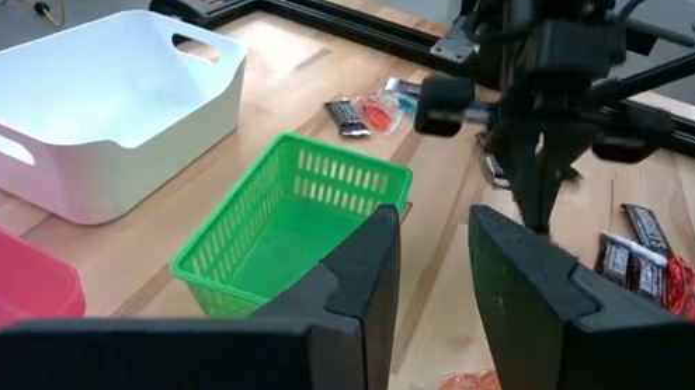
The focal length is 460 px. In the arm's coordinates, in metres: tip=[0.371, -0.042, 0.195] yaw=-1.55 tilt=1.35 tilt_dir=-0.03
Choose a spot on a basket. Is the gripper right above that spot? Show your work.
Basket: at (313, 187)
Where the gripper would land: below the image
Error right in the image ≈ -0.040 m
Error up in the image ≈ 0.217 m
Image right, in the arm's axes = (cos(yaw), sin(yaw)) = (cos(-1.55), sin(-1.55)) = (0.021, -1.000)
Image up, in the arm's axes = (-sin(yaw), cos(yaw)) = (1.000, 0.021)
Move = error right × image right + error up × image up = -0.040 × (0.021, -1.000) + 0.217 × (1.000, 0.021) = (0.216, 0.045) m
Goal = tip + move = (0.371, -0.042) + (0.216, 0.045) = (0.587, 0.003) m
Distance to move = √(0.216² + 0.045²) = 0.221 m
Lined up (within 0.02 m)? 0.221 ≥ 0.02, so no
